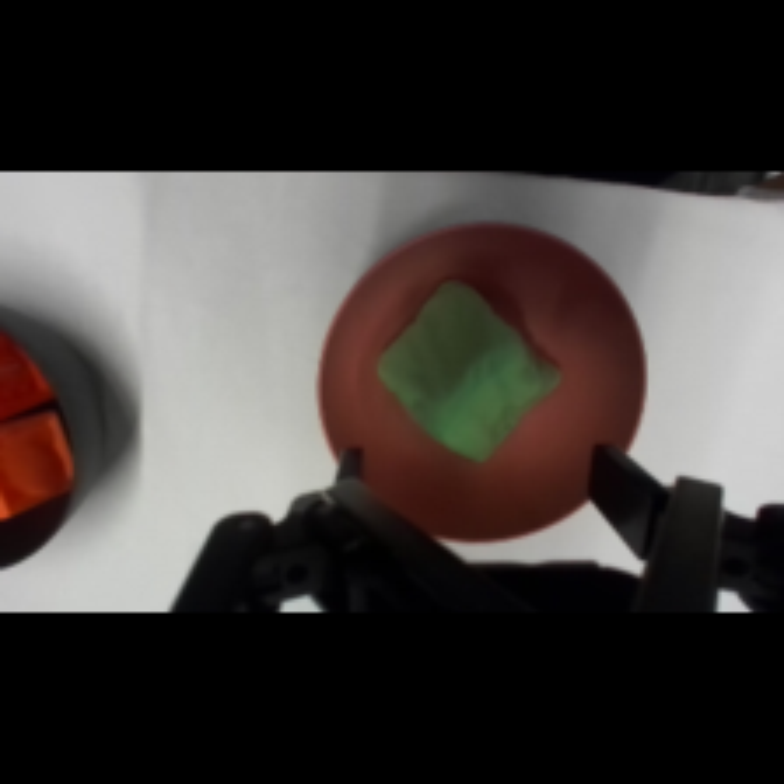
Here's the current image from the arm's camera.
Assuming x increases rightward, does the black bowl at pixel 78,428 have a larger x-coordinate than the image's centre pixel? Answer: no
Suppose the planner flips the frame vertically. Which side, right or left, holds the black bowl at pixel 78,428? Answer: left
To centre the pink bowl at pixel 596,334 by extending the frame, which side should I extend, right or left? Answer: right
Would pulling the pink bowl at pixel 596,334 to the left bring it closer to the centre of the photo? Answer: yes
